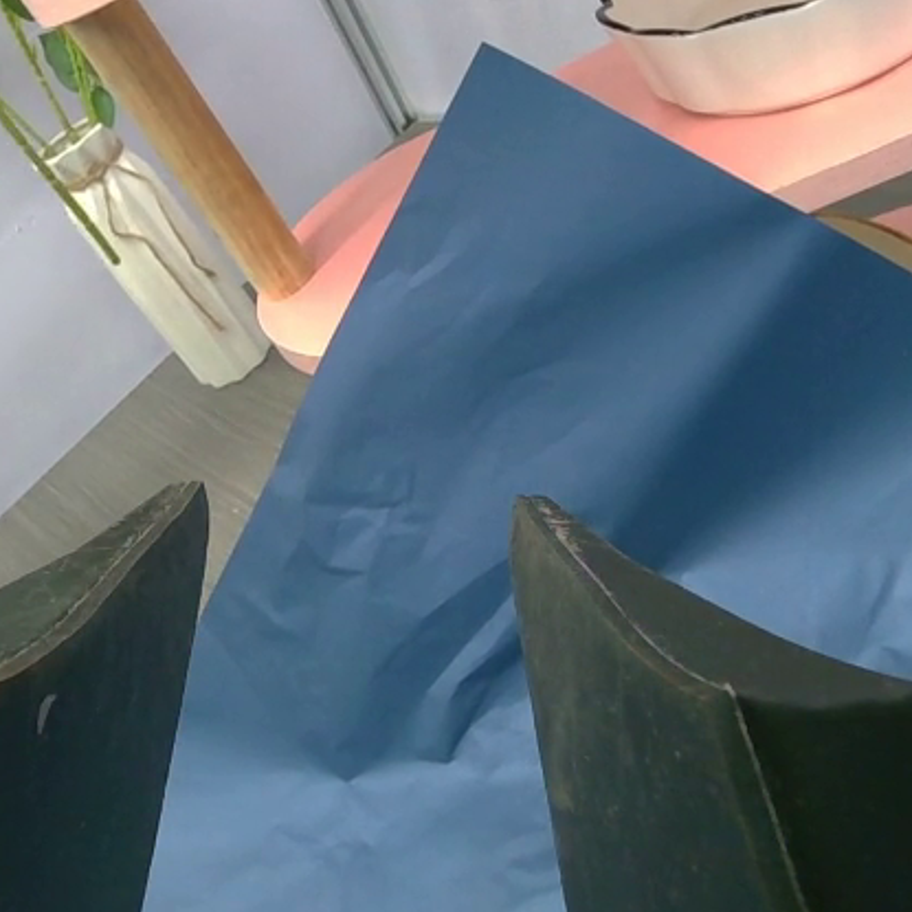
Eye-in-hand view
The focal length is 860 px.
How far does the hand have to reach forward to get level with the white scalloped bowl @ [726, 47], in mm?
208 mm.

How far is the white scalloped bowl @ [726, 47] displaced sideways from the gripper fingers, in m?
0.127 m right.

